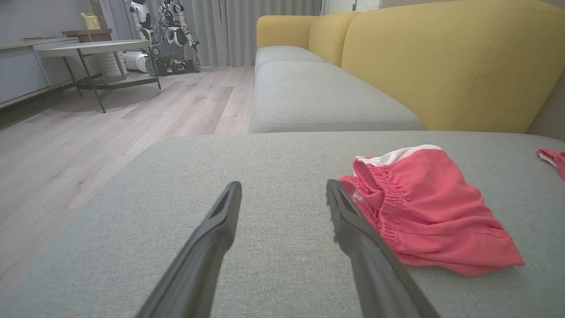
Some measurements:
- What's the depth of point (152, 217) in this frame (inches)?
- 10.8 in
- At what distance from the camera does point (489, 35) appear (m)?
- 0.521 m
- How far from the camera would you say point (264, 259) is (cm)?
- 22.3 cm
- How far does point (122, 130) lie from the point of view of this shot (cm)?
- 136.2 cm
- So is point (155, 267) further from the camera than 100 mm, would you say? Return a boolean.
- true
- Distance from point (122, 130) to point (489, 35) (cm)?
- 177.9 cm
